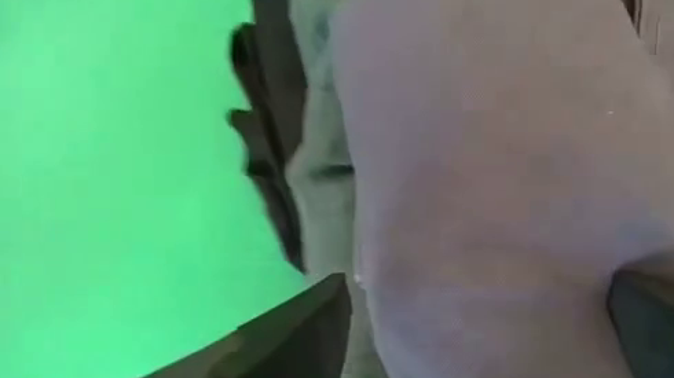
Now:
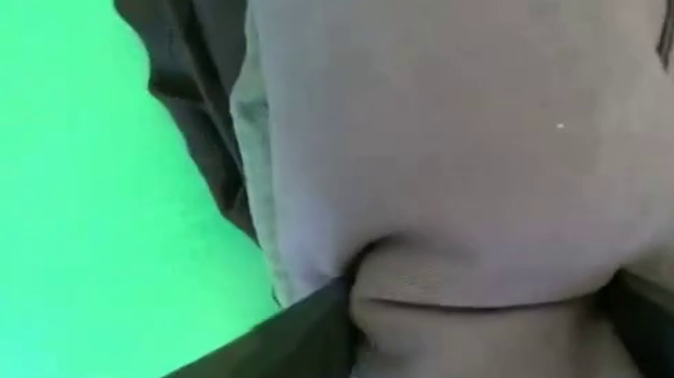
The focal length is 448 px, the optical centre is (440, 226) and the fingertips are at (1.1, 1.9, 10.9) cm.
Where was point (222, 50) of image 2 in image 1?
[286, 138]
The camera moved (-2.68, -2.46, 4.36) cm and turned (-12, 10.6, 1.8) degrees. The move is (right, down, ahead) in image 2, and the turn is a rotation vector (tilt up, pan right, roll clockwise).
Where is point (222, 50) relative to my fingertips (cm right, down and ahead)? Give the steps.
Match in image 1: (286, 138)
Lens distortion: too large to triangulate
Depth ≈ 14.4 cm
Right of the camera = (x - centre x) * depth / focal length = (222 - 440) * 14.4 / 448 = -7.0 cm
Down from the camera = (y - centre y) * depth / focal length = (50 - 226) * 14.4 / 448 = -5.7 cm
Offset = (right, down, depth) - fingertips = (-7.0, -5.7, 14.4) - (1.1, 1.9, 10.9) = (-8.1, -7.6, 3.5) cm
Would the fingertips close on that exact spot? no
